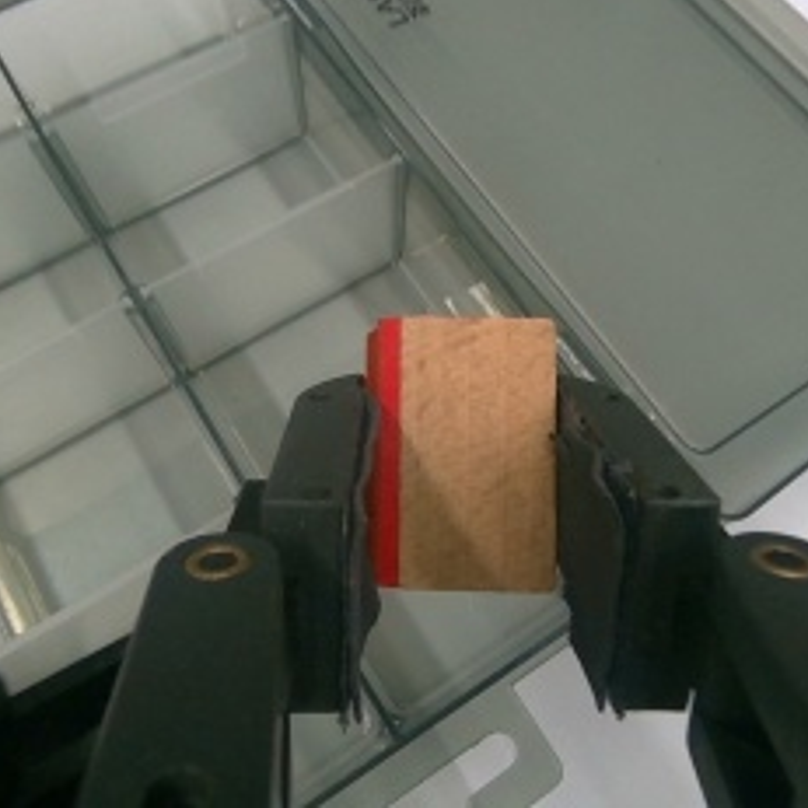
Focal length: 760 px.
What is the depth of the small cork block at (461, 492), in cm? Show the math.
True span ≈ 3.0 cm
Opposite edges: (461, 320), (461, 589)
Span in pixels = 589 - 320 = 269 px
Depth = focal length · true span / span in pixels = 760 · 3.0 / 269 = 8.5 cm
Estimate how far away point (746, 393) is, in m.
0.18
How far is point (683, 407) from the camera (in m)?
0.18
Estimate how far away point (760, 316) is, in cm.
19.1
